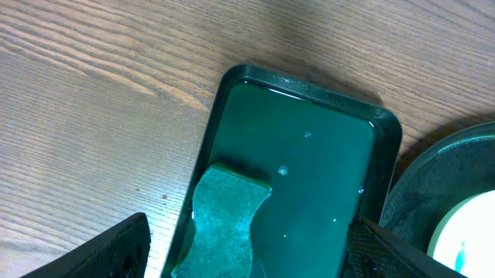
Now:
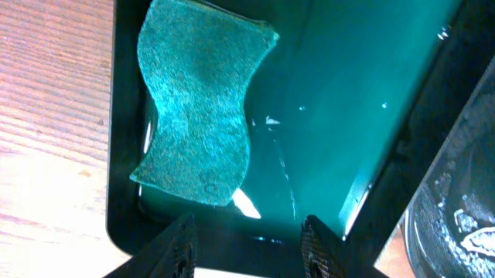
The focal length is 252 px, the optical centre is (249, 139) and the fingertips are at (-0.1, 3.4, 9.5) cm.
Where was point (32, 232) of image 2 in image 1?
out of view
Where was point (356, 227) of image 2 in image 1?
out of view
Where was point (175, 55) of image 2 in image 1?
[215, 197]
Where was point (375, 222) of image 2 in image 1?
out of view
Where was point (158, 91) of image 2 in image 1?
[200, 217]
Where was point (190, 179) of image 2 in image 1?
[212, 277]
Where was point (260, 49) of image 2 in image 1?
[262, 196]
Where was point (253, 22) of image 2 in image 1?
[259, 183]
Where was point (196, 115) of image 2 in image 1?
[223, 233]
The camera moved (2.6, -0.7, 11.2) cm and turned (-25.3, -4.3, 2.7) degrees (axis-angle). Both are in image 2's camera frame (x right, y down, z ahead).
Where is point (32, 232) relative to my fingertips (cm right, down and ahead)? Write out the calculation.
Same point in image 1: out of view, so can't triangulate
Depth ≈ 21.7 cm
Right of the camera ≈ -19.0 cm
Down from the camera ≈ 8.1 cm
From the fingertips = (right, down, depth) - fingertips = (-19.0, 8.1, 21.7) - (-0.1, 3.4, 9.5) = (-18.9, 4.7, 12.2) cm
Between the fingers? no
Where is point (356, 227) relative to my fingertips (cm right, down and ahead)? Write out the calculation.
Same point in image 1: out of view, so can't triangulate
Depth ≈ 20.2 cm
Right of the camera = (x - centre x) * depth / focal length = (356 - 249) * 20.2 / 252 = 8.6 cm
Down from the camera = (y - centre y) * depth / focal length = (227 - 139) * 20.2 / 252 = 7.1 cm
From the fingertips = (right, down, depth) - fingertips = (8.6, 7.1, 20.2) - (-0.1, 3.4, 9.5) = (8.7, 3.7, 10.7) cm
Between the fingers? no
